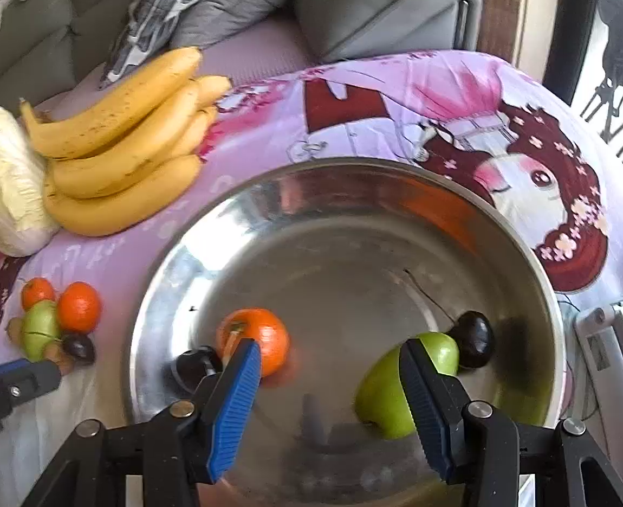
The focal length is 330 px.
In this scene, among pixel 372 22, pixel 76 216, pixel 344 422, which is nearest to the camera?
pixel 344 422

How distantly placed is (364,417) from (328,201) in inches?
5.52

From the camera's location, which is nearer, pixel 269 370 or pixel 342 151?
pixel 269 370

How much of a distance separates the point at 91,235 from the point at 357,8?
16.27 inches

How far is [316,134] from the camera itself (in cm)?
29.2

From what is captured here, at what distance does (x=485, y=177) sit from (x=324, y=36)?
0.31 metres

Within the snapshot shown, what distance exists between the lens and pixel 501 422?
0.06 metres

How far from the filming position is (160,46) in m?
0.49

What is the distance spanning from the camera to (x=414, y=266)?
199 millimetres

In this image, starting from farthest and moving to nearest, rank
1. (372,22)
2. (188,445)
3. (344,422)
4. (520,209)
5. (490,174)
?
(372,22) > (490,174) > (520,209) > (344,422) > (188,445)

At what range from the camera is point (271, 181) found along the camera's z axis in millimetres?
217

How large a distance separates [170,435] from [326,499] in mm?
113

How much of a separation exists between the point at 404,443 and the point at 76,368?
0.23 m

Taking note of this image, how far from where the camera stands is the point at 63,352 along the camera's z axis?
7.60 inches

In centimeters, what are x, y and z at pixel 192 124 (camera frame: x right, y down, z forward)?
(-11.5, -12.3, 28.8)

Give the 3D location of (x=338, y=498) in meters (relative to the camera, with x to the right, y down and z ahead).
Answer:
(0.012, 0.123, 0.134)

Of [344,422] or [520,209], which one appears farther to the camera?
[520,209]

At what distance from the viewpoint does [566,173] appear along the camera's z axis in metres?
0.21

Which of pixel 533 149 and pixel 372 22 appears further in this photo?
pixel 372 22

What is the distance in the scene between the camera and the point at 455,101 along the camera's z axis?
0.29 metres

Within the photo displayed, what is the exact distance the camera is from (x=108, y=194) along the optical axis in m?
0.25

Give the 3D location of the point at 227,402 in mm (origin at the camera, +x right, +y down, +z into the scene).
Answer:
(-23, 41, 83)

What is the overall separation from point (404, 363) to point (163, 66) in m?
0.28
